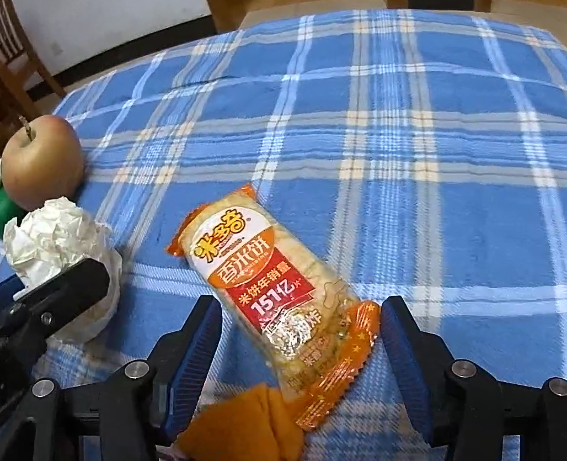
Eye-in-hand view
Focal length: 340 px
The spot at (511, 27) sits 20.5 cm from the camera.
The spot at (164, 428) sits 6.5 cm from the camera.
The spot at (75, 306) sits 11.6 cm from the camera.
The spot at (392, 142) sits 17.1 cm from the camera.
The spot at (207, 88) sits 24.3 cm from the camera.
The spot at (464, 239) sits 13.3 cm from the camera.
